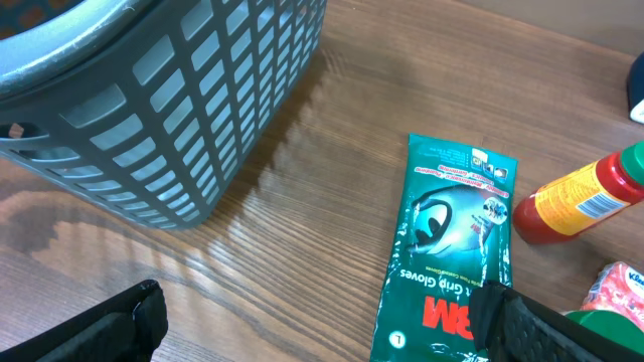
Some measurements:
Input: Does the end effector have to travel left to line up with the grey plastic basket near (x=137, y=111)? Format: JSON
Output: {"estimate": true}
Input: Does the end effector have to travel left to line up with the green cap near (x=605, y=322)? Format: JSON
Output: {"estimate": false}
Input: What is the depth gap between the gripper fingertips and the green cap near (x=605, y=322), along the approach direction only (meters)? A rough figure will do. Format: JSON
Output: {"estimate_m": 0.12}
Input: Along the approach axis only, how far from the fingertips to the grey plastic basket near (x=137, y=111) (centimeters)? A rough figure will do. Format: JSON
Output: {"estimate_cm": 9}
